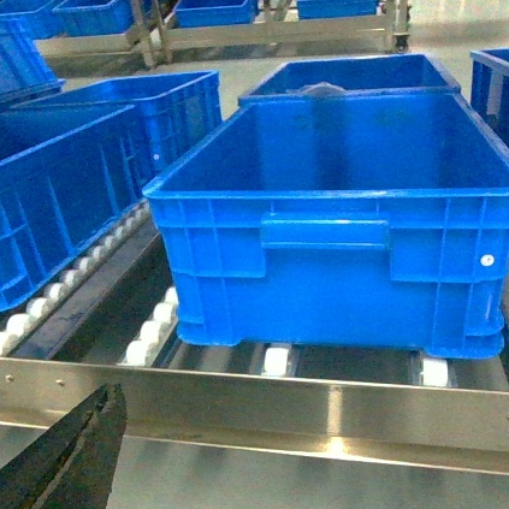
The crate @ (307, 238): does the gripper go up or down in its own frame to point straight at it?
down
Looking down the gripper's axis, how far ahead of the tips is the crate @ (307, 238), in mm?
274mm
